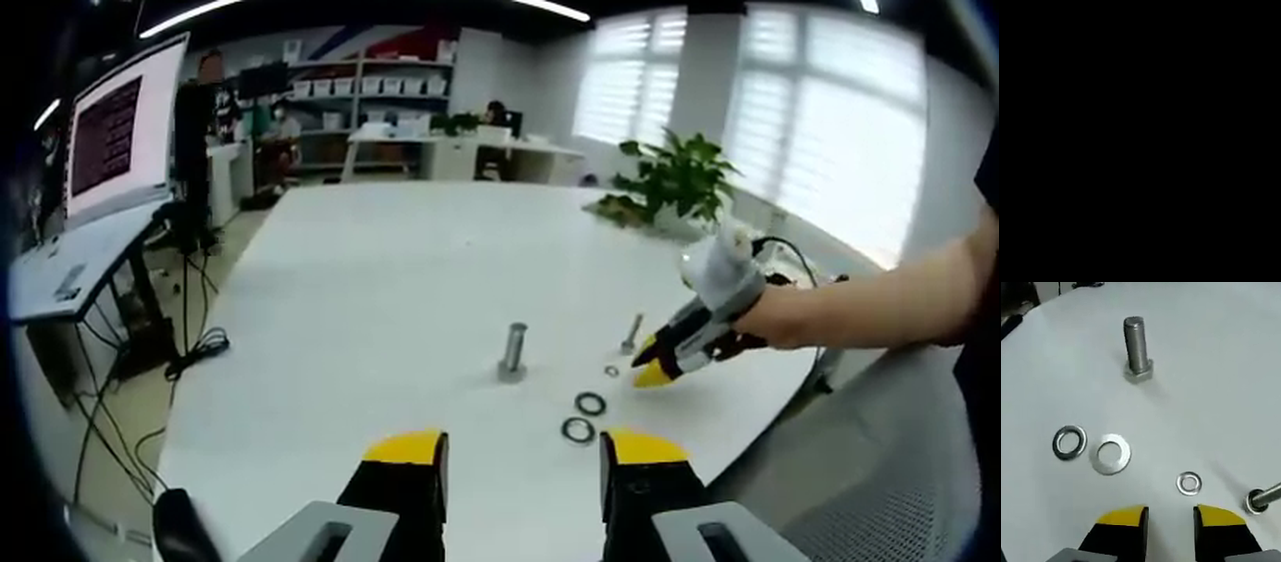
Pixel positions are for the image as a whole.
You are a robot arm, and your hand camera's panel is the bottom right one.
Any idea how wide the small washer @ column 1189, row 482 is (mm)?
20 mm
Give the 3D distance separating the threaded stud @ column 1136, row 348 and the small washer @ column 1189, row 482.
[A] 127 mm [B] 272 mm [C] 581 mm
[A] 127 mm
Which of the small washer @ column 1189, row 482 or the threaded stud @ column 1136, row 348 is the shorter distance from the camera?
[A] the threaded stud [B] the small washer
[B] the small washer
